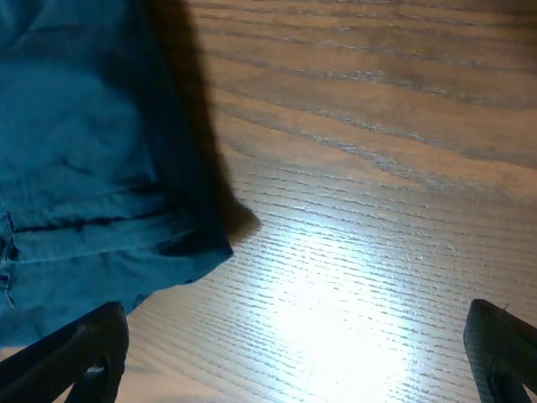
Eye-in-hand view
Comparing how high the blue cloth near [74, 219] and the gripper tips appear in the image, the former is higher.
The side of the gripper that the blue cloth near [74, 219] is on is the left.
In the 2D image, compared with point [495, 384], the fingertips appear higher.
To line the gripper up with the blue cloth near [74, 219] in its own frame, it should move 12.6 cm to the left and 2.9 cm down.
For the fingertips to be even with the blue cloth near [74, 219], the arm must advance 11.4 cm.
